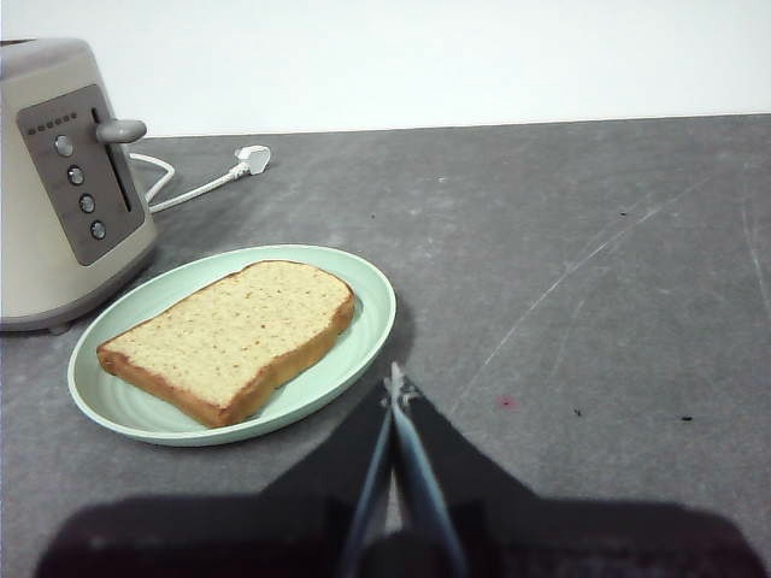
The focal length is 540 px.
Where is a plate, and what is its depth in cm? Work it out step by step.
Position in the image: (118, 406)
Endpoints: (70, 391), (394, 302)
Apparent size = sqrt((394 - 70)^2 + (391 - 302)^2) = 336 px
Physical size ≈ 19.2 cm
Distance from the camera = focal length * physical size / apparent size = 540 * 19.2 / 336 = 30.9 cm
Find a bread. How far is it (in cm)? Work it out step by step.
Position in the image: (212, 355)
Endpoints: (151, 393), (346, 285)
Apparent size = sqrt((346 - 151)^2 + (393 - 285)^2) = 223 px
Physical size ≈ 13.8 cm
Distance from the camera = focal length * physical size / apparent size = 540 * 13.8 / 223 = 33.4 cm
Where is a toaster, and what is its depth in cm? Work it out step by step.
Position in the image: (78, 229)
Endpoints: (78, 40), (78, 316)
Apparent size = 316 - 40 = 276 px
Physical size ≈ 19.4 cm
Distance from the camera = focal length * physical size / apparent size = 540 * 19.4 / 276 = 38.0 cm
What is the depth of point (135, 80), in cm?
80.9
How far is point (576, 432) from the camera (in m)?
0.278
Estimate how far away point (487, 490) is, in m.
0.081
